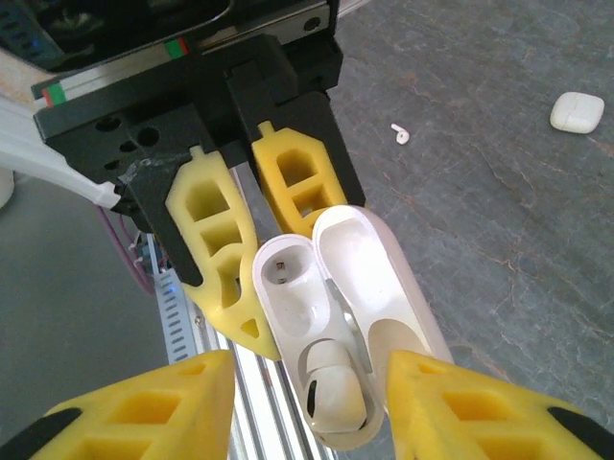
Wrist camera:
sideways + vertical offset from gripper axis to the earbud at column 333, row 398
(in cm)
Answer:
0.5 centimeters right and 0.4 centimeters down
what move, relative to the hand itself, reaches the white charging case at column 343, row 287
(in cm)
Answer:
0.8 centimeters right, 1.4 centimeters up and 1.5 centimeters forward
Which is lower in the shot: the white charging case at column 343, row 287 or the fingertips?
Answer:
the fingertips
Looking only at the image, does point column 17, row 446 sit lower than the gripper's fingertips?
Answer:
yes
